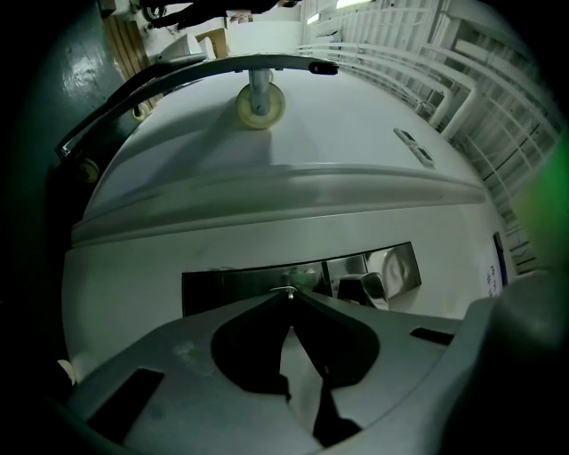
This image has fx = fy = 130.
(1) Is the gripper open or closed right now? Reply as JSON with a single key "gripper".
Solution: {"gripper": "closed"}
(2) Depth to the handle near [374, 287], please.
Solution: 94 mm
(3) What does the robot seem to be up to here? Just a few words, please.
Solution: Reaching toward a recessed metal tray
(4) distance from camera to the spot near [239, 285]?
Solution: 132 mm
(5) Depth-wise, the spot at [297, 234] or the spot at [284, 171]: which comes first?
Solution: the spot at [297, 234]
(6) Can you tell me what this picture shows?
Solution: A wide-angle view past a grey gripper shows a white surface with a recessed, shiny metal compartment, a round pale wheel-like piece on a metal post beyond it, and white bars or racks at the upper right.
